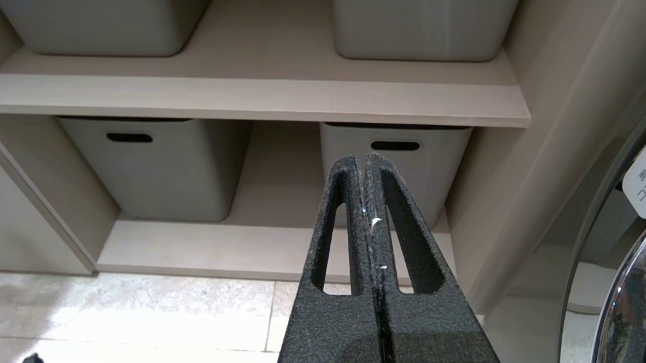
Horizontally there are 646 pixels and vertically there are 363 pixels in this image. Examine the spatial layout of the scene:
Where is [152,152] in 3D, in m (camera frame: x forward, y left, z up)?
(0.729, 0.300, 0.051)

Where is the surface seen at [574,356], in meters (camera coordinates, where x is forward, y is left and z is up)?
(0.377, -0.233, -0.162)

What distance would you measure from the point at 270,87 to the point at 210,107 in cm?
8.3

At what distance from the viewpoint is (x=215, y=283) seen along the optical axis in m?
0.848

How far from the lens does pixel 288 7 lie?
692 millimetres

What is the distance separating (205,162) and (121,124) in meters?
0.150

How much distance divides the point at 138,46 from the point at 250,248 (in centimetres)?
44.6

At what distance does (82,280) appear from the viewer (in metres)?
0.849

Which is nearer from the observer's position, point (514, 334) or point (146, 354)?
point (514, 334)

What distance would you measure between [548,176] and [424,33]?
0.789 feet

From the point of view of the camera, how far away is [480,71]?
565mm

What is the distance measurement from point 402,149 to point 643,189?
1.373 feet

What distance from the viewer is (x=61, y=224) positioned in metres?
0.730

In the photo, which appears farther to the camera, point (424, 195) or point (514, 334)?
point (424, 195)

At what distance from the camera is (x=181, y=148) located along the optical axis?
2.364ft

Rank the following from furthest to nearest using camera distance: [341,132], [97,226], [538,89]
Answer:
[97,226], [341,132], [538,89]

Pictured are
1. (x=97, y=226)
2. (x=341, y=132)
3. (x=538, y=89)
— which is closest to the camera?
(x=538, y=89)

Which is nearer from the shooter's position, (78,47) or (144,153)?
(78,47)

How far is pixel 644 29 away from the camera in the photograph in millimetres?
346

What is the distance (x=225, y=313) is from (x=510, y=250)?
1.743ft

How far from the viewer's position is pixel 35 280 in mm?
852

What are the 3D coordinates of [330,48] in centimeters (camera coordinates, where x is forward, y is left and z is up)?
(61.0, -1.1, 19.6)

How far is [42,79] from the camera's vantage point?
0.569 meters
